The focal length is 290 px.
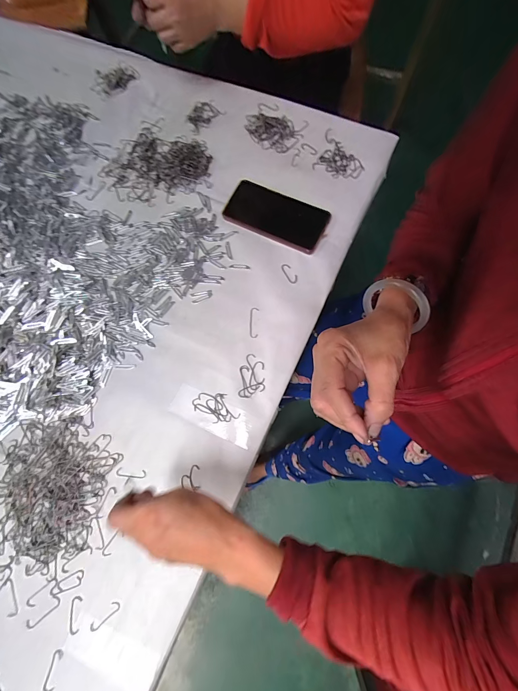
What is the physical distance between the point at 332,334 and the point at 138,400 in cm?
31.9

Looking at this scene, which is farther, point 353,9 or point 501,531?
point 501,531

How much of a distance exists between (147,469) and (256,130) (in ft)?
1.907

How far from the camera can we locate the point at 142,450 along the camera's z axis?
1.370 feet

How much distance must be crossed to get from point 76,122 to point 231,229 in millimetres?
361

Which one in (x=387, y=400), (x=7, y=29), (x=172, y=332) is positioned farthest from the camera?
(x=7, y=29)

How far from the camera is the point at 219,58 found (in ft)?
1.602

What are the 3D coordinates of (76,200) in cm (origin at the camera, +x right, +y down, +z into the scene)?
(-31.6, -24.9, 50.7)

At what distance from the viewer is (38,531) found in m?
0.395

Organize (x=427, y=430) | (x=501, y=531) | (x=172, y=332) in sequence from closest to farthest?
(x=427, y=430) < (x=172, y=332) < (x=501, y=531)

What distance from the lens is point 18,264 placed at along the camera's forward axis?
1.558 feet

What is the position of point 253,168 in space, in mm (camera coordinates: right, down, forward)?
(-9, -302, 502)

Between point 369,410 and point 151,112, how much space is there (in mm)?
624

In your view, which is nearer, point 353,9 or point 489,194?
point 489,194

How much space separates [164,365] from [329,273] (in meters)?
0.290

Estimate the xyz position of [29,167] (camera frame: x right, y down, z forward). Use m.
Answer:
(-0.406, -0.314, 0.520)

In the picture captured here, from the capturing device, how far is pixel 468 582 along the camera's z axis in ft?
0.892

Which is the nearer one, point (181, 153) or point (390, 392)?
point (390, 392)

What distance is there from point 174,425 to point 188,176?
408 mm

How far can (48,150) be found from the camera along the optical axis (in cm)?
52.4

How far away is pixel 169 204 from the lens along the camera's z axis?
1.630 ft

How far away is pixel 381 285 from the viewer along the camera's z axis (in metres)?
0.288

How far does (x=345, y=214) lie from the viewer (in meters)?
0.473
